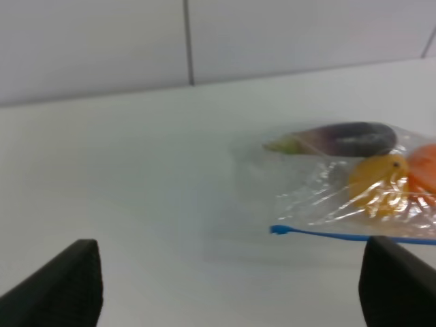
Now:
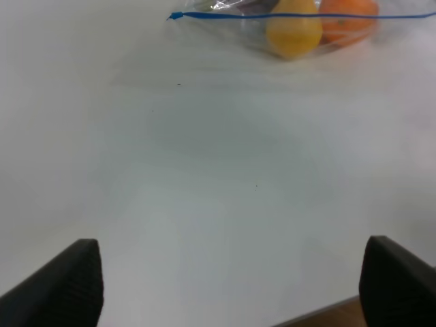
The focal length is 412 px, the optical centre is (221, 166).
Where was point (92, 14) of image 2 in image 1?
[175, 147]
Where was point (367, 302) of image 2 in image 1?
on the gripper
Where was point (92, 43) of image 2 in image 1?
[175, 185]
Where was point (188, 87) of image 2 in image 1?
[265, 252]
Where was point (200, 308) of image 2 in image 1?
out of view
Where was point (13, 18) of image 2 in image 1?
[101, 146]
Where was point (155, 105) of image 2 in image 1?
[231, 273]
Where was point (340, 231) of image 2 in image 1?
out of view
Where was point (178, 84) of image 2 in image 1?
[255, 247]
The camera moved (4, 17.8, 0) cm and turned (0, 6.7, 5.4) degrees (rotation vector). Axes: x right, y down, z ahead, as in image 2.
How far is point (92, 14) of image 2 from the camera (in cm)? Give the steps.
In image 1: (175, 147)
Lens distortion: small
Without the rotation = (175, 147) rotated by (0, -6.7, -5.4) degrees = (124, 153)
Parallax in y = 153 - 14 = 139 px
Pixels from centre = 153 - 166 = -13 px
Depth = (focal length * move down - pixels from centre * move ahead) / parallax = (412 * 17.8 - (-13) * 0) / 139 = (7333.6 - 0) / 139 = 7333.6 / 139 = 52.8 cm
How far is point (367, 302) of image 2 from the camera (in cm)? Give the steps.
In image 1: it moves with the camera, so can't triangulate
Estimated depth ~ 11.9 cm
